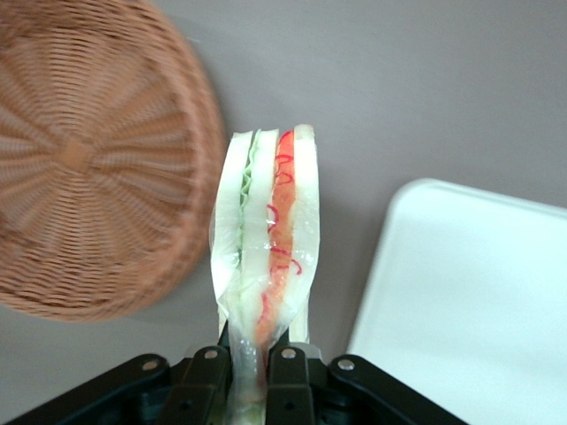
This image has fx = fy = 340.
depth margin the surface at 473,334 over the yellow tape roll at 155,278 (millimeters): Yellow tape roll not found.
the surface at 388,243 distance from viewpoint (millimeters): 327
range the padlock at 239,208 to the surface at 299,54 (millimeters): Not in the image.
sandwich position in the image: 267,257
